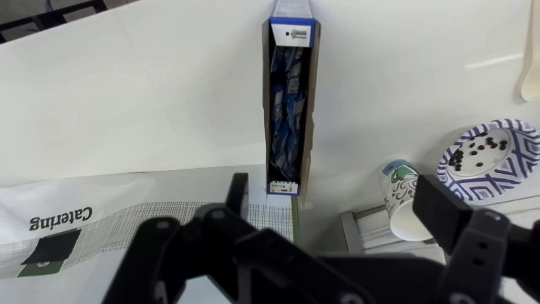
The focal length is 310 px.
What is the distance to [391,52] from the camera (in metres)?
0.41

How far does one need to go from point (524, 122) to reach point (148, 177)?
1.864ft

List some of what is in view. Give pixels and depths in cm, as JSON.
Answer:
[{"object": "patterned bowl", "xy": [494, 182], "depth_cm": 51.1}, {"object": "green-and-white bag", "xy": [114, 215], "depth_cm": 46.5}, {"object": "paper cup", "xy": [399, 182], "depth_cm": 46.2}]

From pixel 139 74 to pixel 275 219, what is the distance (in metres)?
0.28

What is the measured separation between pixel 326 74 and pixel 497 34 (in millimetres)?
221

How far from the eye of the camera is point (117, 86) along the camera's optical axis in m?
0.44

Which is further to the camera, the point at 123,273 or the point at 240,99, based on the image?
the point at 240,99

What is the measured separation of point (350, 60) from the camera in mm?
421

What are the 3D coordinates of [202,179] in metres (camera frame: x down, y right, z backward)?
(0.042, -0.110, -0.494)

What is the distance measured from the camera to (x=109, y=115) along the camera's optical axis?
0.47 metres

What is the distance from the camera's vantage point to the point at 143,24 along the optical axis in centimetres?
39.7

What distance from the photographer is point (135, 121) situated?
0.48 m

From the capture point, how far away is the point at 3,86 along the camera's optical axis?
446 mm

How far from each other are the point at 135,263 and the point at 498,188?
0.58m

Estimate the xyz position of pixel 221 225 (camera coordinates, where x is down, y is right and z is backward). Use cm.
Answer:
(2.5, -1.8, -10.9)

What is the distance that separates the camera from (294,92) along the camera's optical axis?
0.34 m

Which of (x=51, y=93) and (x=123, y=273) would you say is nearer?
(x=123, y=273)

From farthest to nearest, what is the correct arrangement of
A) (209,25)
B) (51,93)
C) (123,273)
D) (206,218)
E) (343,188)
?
1. (343,188)
2. (51,93)
3. (209,25)
4. (206,218)
5. (123,273)
